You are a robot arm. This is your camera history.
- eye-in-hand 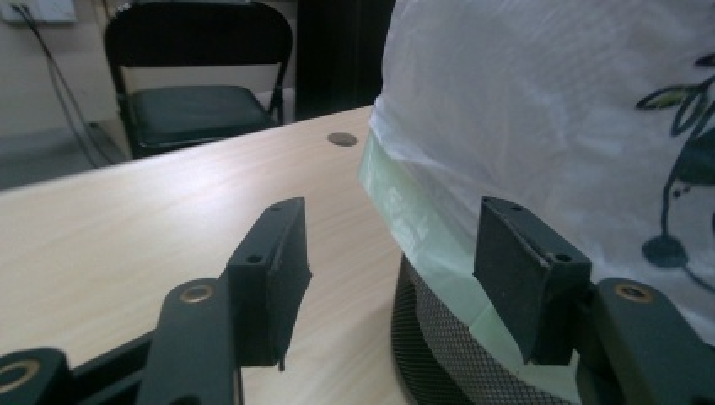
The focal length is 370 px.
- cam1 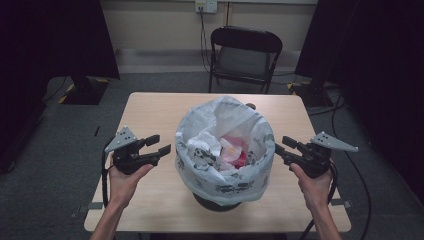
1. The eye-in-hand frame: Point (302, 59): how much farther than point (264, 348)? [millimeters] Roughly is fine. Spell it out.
one thousand six hundred millimetres
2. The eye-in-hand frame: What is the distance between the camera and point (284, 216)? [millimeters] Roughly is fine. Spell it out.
ninety-two millimetres
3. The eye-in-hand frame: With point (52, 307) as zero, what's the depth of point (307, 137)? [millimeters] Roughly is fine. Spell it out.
two hundred eighty-six millimetres
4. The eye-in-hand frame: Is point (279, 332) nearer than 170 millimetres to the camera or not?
yes
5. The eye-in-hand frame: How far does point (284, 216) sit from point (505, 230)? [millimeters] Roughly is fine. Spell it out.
fifty-five millimetres
